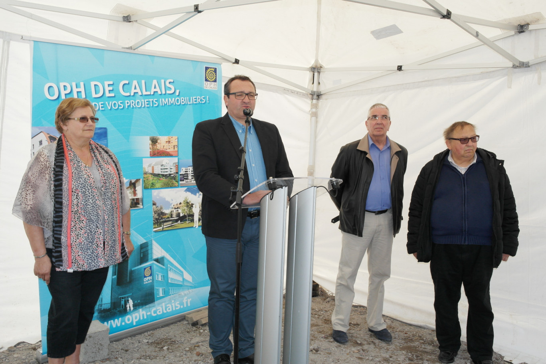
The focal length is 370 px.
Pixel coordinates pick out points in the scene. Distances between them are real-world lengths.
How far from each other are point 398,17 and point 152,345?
3529 mm

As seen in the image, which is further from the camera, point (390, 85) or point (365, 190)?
point (390, 85)

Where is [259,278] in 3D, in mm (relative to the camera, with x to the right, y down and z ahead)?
(-62, 452, 1747)

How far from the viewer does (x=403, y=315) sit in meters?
3.90

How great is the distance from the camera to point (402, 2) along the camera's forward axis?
3025mm

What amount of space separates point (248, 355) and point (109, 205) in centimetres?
128

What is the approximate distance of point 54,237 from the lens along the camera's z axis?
2018 millimetres

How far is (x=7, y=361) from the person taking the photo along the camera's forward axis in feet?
8.85

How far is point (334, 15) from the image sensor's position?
3721 mm

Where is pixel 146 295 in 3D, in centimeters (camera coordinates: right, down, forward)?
(-109, 99, 323)

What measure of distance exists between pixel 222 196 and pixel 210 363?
1443 mm

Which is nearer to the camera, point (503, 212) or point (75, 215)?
point (75, 215)

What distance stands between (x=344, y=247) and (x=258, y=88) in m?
2.06

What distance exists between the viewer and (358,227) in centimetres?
302

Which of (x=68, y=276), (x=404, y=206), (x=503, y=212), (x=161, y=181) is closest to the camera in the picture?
(x=68, y=276)

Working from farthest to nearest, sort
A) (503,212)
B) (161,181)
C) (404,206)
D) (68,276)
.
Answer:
(404,206)
(161,181)
(503,212)
(68,276)

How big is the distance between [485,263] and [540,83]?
154 cm

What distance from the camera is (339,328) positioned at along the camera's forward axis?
10.5 ft

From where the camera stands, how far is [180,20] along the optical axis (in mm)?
2822

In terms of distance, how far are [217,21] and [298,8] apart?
2.66ft

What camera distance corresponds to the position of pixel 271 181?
5.30 feet

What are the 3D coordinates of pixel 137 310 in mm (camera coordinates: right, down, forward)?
(-1157, 1096, 3193)

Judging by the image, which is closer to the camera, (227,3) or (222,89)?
(227,3)
